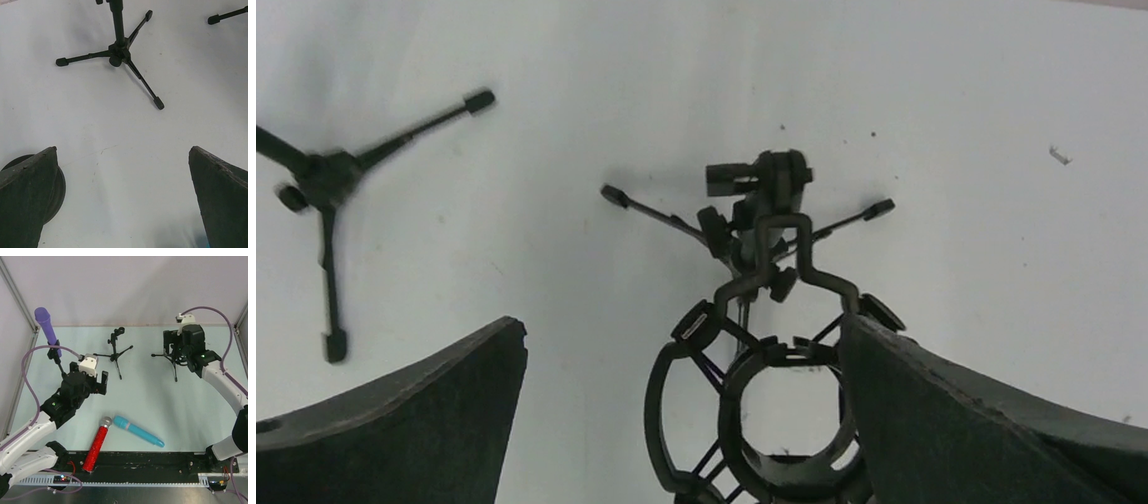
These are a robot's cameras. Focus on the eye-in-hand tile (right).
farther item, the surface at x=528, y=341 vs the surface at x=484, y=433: the surface at x=528, y=341
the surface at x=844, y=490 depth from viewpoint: 17 cm
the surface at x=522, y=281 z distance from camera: 37 cm
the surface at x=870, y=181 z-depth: 39 cm
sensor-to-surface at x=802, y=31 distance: 42 cm
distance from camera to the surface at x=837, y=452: 18 cm
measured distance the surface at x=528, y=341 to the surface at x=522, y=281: 4 cm
